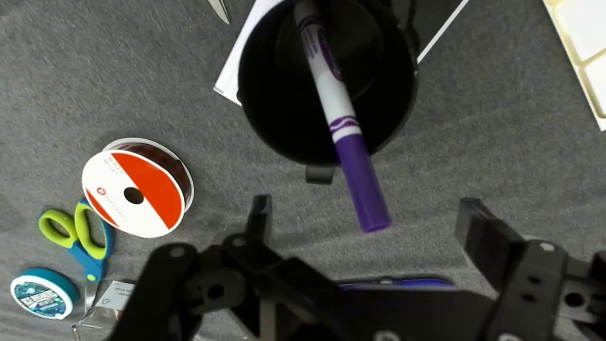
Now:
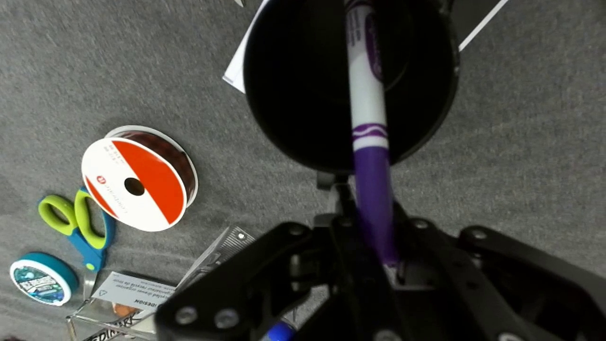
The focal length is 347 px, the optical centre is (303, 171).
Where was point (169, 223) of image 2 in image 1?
[168, 229]
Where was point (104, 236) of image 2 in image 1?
[104, 246]
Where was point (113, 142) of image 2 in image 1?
[112, 154]
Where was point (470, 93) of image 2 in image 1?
[437, 91]
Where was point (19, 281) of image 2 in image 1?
[20, 297]
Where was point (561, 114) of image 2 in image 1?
[517, 105]
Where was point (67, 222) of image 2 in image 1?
[67, 235]
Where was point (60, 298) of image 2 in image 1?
[62, 311]
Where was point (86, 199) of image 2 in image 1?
[85, 211]
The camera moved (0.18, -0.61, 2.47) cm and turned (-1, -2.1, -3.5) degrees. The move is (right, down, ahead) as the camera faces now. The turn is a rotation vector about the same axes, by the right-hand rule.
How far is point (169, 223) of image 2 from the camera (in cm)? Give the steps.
In image 1: (168, 229)
Lens distortion: small
Without the rotation = (168, 229) rotated by (1, 2.1, 3.5) degrees = (180, 214)
Parallax in x = 180 - 169 = 11 px
Pixels from centre = 180 - 303 = -123 px
Depth = (focal length · move right - pixels from centre · move ahead) / parallax = (347 · 0.18 - (-123) · 2.47) / 11 = (62.46 - (-303.81)) / 11 = 366.27 / 11 = 33.3 cm
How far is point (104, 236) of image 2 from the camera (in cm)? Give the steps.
In image 1: (104, 246)
Lens distortion: small
Without the rotation = (104, 246) rotated by (1, 2.1, 3.5) degrees = (117, 227)
Parallax in x = 117 - 104 = 13 px
Pixels from centre = 117 - 303 = -186 px
Depth = (focal length · move right - pixels from centre · move ahead) / parallax = (347 · 0.18 - (-186) · 2.47) / 13 = (62.46 - (-459.42)) / 13 = 521.88 / 13 = 40.1 cm
